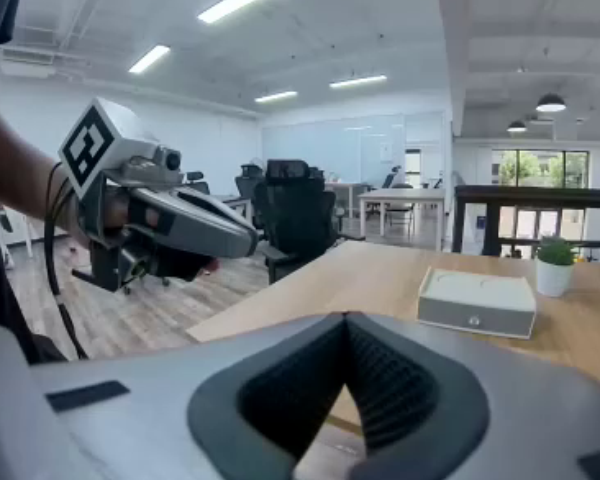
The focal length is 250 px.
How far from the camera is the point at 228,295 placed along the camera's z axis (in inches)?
92.62

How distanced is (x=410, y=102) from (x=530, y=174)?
10.998ft

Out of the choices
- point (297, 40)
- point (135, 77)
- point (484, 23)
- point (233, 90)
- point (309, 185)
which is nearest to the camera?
point (309, 185)

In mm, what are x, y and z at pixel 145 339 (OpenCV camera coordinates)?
(-1117, 740, 1682)

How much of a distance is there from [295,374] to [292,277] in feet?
2.432

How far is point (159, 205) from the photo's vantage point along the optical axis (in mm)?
185

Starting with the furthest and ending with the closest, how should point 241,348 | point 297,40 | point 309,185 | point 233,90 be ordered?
point 233,90
point 297,40
point 309,185
point 241,348

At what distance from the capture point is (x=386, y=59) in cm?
393.7

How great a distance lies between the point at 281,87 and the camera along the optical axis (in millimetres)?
5514

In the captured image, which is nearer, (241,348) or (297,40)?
(241,348)

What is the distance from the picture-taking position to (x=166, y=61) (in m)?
4.132

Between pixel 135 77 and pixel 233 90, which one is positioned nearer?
pixel 135 77

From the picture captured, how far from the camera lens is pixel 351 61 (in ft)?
13.765

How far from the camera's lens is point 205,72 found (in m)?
4.927

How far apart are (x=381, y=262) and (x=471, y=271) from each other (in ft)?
1.040

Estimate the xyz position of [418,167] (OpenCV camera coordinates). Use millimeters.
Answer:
(2486, -1473, 4641)

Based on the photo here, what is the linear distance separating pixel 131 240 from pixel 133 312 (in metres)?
2.341

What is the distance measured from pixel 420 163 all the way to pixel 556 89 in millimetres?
3800

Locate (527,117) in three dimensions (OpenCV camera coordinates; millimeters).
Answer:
(5273, -2708, 3824)

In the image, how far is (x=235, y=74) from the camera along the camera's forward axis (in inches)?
200.39

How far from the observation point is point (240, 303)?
2.208ft

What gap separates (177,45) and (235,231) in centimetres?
538.8

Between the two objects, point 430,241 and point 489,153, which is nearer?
point 430,241
